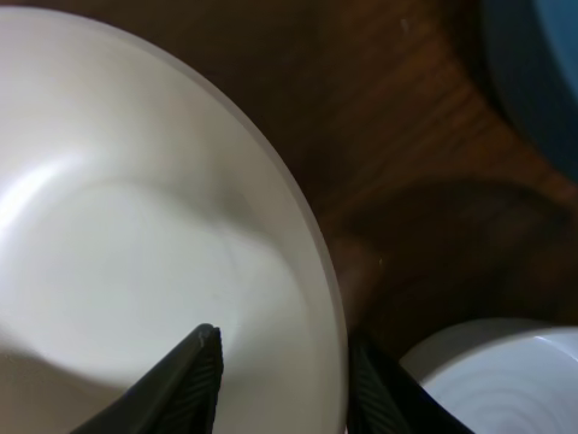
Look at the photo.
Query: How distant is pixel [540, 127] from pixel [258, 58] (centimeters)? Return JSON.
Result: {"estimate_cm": 9.7}
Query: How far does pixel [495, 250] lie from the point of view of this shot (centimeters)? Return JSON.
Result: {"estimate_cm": 14.5}
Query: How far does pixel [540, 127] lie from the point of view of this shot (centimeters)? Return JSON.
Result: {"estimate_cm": 11.0}
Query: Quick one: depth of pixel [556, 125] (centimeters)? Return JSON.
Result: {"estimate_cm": 9.9}
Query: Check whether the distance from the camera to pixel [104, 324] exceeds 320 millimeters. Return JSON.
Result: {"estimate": false}
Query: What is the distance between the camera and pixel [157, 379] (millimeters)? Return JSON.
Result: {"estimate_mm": 70}
